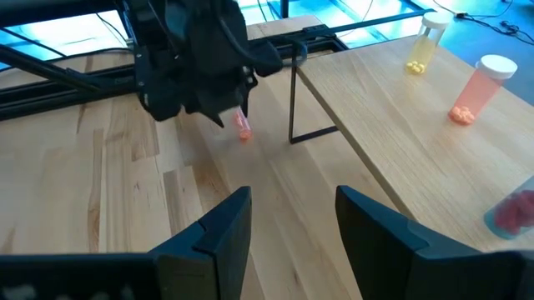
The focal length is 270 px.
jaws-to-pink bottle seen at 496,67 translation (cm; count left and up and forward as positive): [-17, 4, 13]
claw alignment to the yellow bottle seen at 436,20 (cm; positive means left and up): [-16, 8]
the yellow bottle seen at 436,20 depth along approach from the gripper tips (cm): 21
